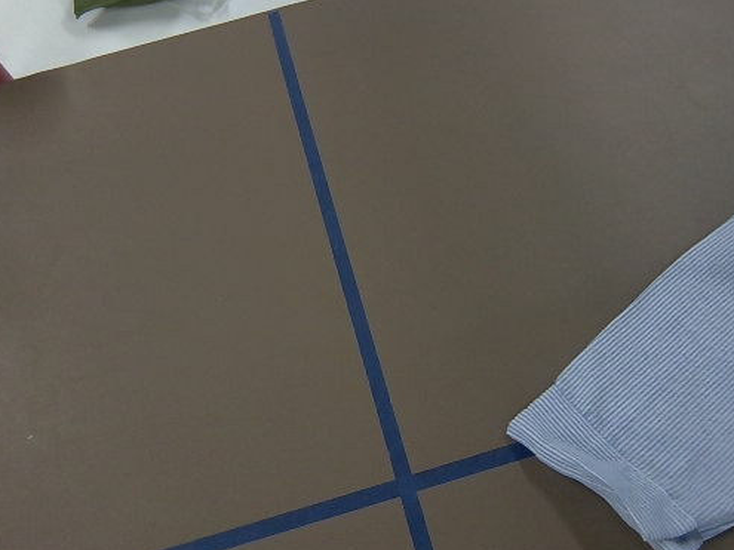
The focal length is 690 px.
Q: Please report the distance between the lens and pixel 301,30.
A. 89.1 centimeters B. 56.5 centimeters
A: B
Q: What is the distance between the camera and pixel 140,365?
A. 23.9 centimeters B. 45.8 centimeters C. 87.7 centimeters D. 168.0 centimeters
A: B
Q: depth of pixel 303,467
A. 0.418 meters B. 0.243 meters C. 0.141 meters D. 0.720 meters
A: A
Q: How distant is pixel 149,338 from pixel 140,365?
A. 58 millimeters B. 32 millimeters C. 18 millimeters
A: C
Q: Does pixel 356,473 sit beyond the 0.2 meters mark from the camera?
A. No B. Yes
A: B
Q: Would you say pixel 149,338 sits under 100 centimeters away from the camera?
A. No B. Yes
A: B
